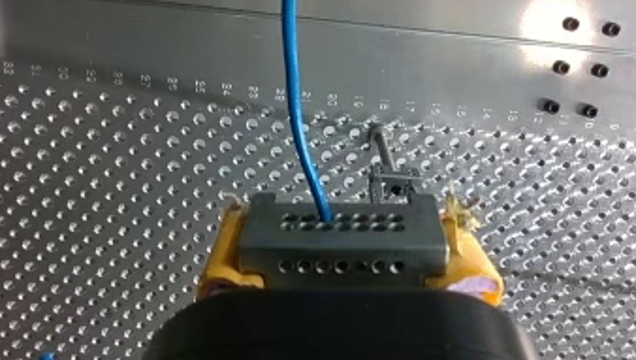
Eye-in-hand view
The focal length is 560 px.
What's the range from the camera to the spot at (57, 57)?
16.6 inches

Depth to the spot at (345, 157), please.
17.6 inches

Camera-to-spot at (87, 114) range?
17.3 inches

Work out how far the spot at (335, 117) is from the spot at (345, 157).
1.3 inches

For this image, determine the depth of the spot at (367, 53).
16.4 inches

